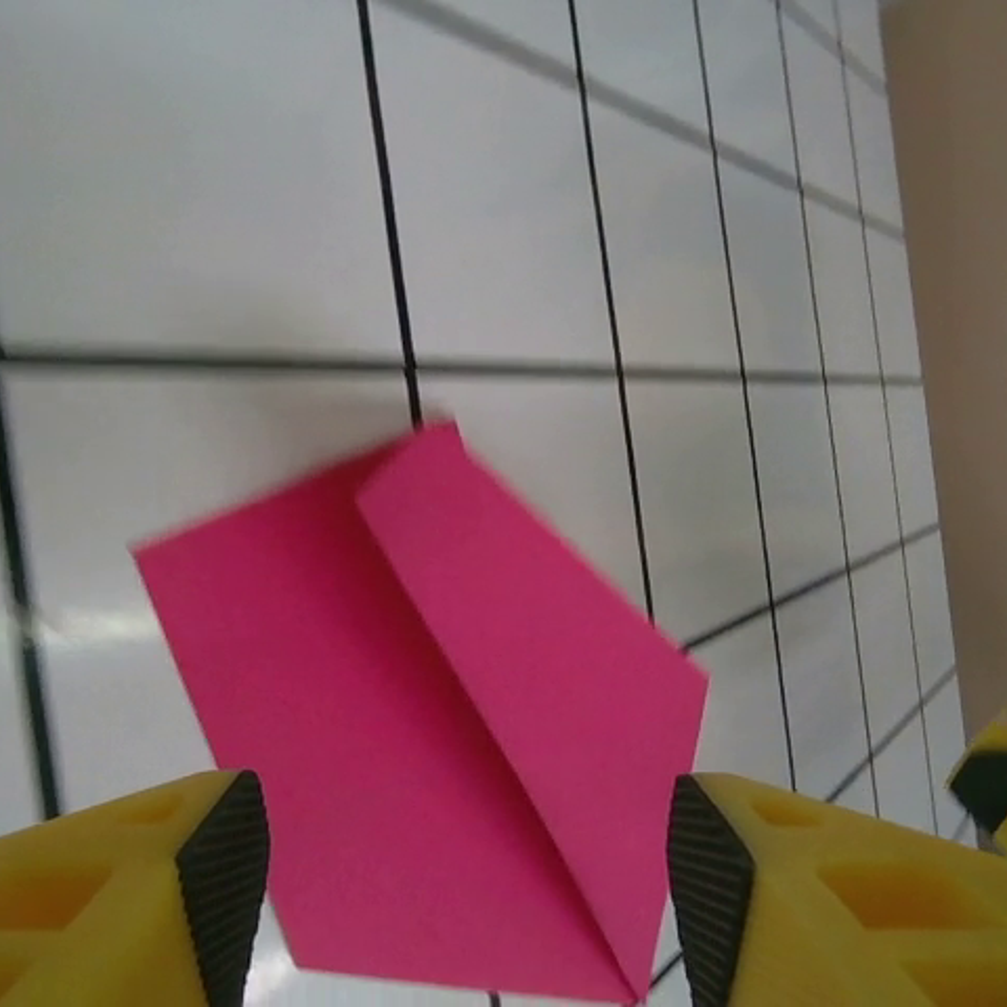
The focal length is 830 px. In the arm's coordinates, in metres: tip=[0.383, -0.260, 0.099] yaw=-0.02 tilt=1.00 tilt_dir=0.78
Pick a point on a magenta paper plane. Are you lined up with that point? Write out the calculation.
Magenta paper plane: pixel (420, 724)
Going straight down, the gripper lands at: (121, 754)
Gap right in the picture ≈ 0.070 m
Gap up in the picture ≈ 0.002 m
Picture right, in the arm's axes = (cos(yaw), sin(yaw)) = (cos(-0.02), sin(-0.02)) = (1.000, -0.020)
Picture up, in the arm's axes = (-sin(yaw), cos(yaw)) = (0.020, 1.000)
Move = gap right * picture right + gap up * picture up = 0.070 * (1.000, -0.020) + 0.002 * (0.020, 1.000) = (0.070, 0.001) m
Target = tip + move = (0.383, -0.260) + (0.070, 0.001) = (0.453, -0.259) m
Length of the move = sqrt(0.070^2 + 0.001^2) = 0.070 m
Lined up (within 0.02 m)? 0.070 >= 0.02, so no
